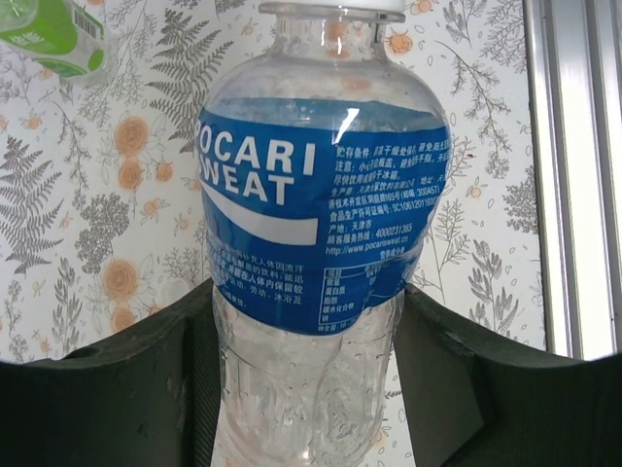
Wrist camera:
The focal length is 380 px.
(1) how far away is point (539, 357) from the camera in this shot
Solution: 7.0 cm
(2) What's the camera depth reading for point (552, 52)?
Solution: 30.4 cm
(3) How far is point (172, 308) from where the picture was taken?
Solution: 10.7 cm
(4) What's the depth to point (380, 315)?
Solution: 10.3 cm
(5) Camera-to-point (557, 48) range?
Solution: 30.3 cm
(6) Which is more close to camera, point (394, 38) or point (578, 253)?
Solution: point (578, 253)
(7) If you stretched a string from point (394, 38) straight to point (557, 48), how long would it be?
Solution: 13.0 cm
